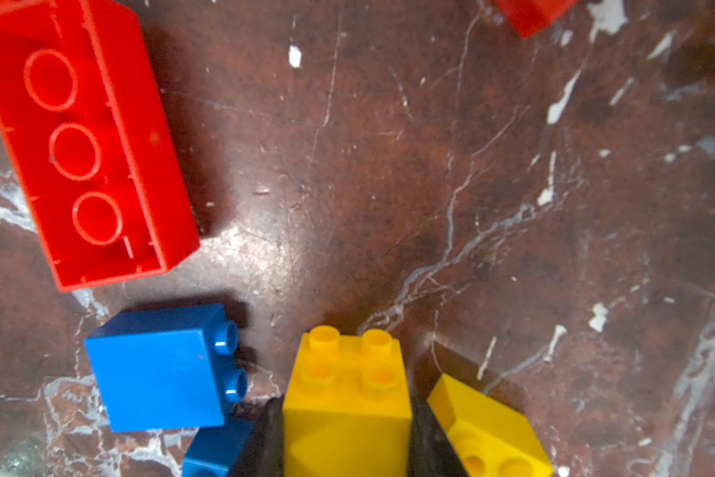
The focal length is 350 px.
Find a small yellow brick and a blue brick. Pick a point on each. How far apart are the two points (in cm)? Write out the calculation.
Small yellow brick: pixel (348, 407), depth ≈ 8.4 cm
Blue brick: pixel (170, 377), depth ≈ 10.6 cm
Offset across the image ≈ 5.4 cm
Depth offset = 10.6 - 8.4 = 2.2 cm
Straight-line distance = sqrt(offset across the image^2 + depth offset^2) = sqrt(5.4^2 + 2.2^2) = 5.8 cm
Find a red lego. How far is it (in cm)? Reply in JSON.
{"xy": [57, 48], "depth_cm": 8.8}
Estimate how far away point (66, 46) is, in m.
0.08
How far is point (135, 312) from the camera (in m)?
0.12
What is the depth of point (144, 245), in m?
0.09
